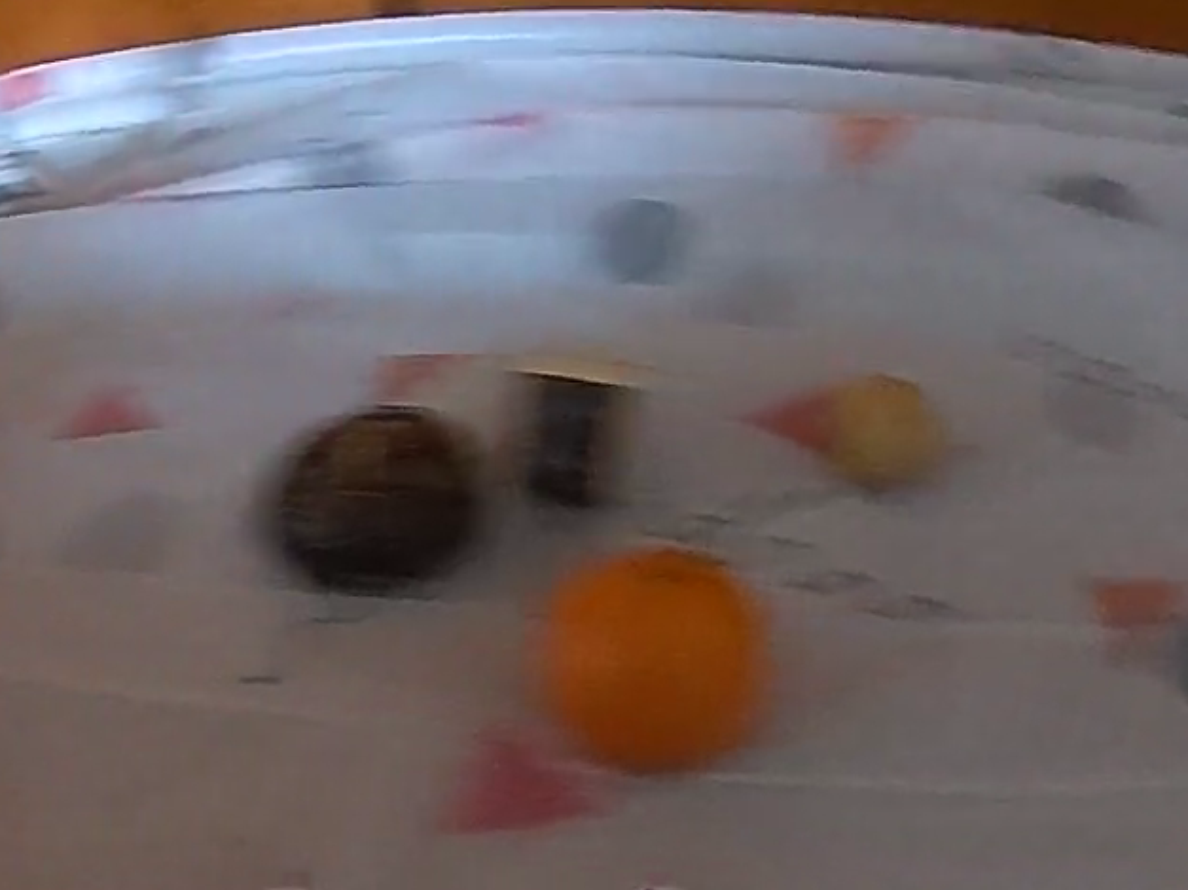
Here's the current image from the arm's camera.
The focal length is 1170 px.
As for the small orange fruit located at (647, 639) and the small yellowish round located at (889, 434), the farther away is the small yellowish round.
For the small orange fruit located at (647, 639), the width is 4 cm.
